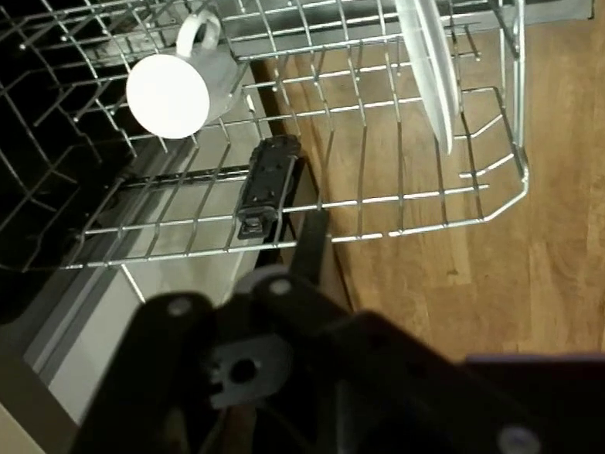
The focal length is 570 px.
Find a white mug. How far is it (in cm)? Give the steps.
Pixel: (184, 89)
Opposite edges: (166, 53), (211, 121)
Size in the image = sqrt((211 - 166)**2 + (121 - 53)**2) = 82 px
True size ~ 7.4 cm
Distance from the camera = focal length * true size / size in the image = 570 * 7.4 / 82 = 51.4 cm
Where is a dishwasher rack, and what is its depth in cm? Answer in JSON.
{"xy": [88, 193], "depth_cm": 65.7}
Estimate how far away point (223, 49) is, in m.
0.623
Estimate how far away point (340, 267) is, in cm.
163.9
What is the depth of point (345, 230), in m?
1.522
